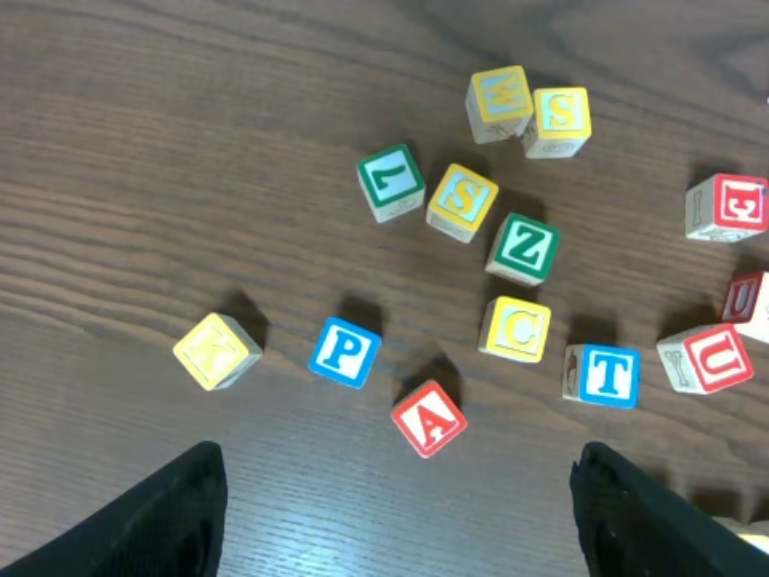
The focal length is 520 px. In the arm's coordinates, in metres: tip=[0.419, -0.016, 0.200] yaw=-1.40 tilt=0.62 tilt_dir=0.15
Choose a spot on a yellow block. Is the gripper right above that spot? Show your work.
Yellow block: pixel (499, 85)
Spot straight below the gripper: (386, 408)
Error right in the picture ~ 0.062 m
Error up in the picture ~ 0.180 m
Picture right, in the arm's axes = (cos(yaw), sin(yaw)) = (cos(-1.40), sin(-1.40)) = (0.170, -0.985)
Picture up, in the arm's axes = (-sin(yaw), cos(yaw)) = (0.985, 0.170)
Move = error right * picture right + error up * picture up = 0.062 * (0.170, -0.985) + 0.180 * (0.985, 0.170) = (0.188, -0.030) m
Goal = tip + move = (0.419, -0.016) + (0.188, -0.030) = (0.607, -0.046) m
Length of the move = sqrt(0.188**2 + (-0.030)**2) = 0.190 m
Lined up (within 0.02 m)? 0.190 >= 0.02, so no
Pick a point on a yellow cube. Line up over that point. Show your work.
Yellow cube: pixel (516, 319)
Spot straight below the gripper: (386, 408)
Error right in the picture ~ 0.068 m
Error up in the picture ~ 0.048 m
Picture right, in the arm's axes = (cos(yaw), sin(yaw)) = (cos(-1.40), sin(-1.40)) = (0.170, -0.985)
Picture up, in the arm's axes = (-sin(yaw), cos(yaw)) = (0.985, 0.170)
Move = error right * picture right + error up * picture up = 0.068 * (0.170, -0.985) + 0.048 * (0.985, 0.170) = (0.059, -0.059) m
Goal = tip + move = (0.419, -0.016) + (0.059, -0.059) = (0.478, -0.075) m
Length of the move = sqrt(0.059**2 + (-0.059)**2) = 0.083 m
Already lined up (within 0.02 m)? 0.083 >= 0.02, so no
